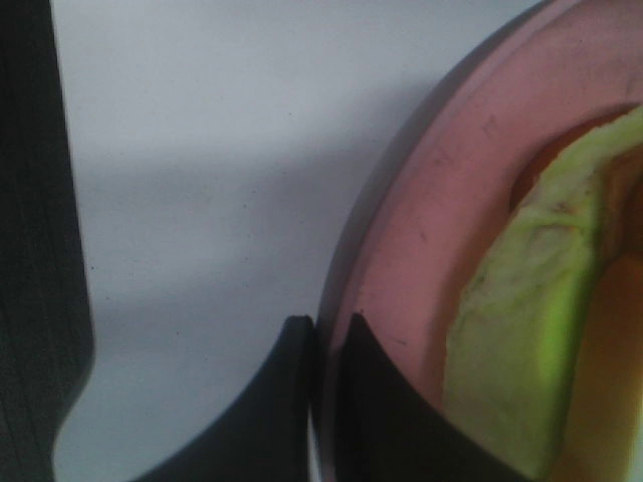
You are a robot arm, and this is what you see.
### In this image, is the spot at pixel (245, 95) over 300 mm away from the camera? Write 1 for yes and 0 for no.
0

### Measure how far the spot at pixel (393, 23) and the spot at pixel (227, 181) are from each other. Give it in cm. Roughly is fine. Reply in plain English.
The actual distance between the spot at pixel (393, 23) and the spot at pixel (227, 181) is close to 11 cm.

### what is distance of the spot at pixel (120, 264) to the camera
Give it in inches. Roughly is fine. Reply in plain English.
The spot at pixel (120, 264) has a depth from the camera of 9 in.

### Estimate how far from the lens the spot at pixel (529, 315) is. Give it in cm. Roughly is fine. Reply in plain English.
From the lens, the spot at pixel (529, 315) is about 12 cm away.

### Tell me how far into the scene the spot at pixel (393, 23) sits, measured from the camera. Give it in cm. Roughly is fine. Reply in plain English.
The spot at pixel (393, 23) sits 24 cm from the camera.

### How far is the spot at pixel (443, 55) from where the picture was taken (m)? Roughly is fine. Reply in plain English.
The spot at pixel (443, 55) appears at a camera distance of 0.26 m.

